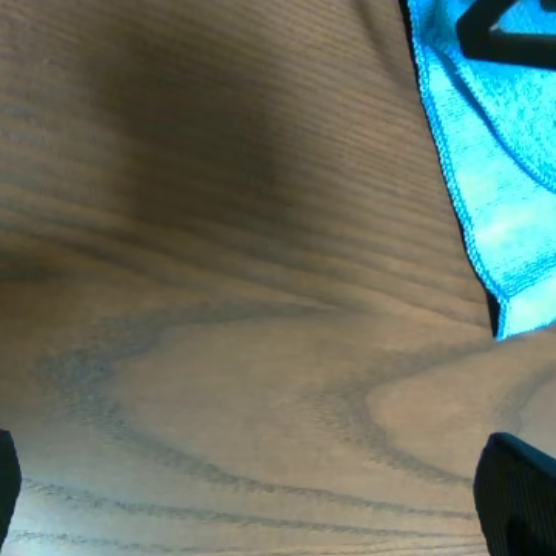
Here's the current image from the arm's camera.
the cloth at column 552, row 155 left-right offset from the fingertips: Right by 15.9 centimetres.
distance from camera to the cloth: 25.4 centimetres.
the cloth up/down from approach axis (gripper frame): Up by 1.7 centimetres.
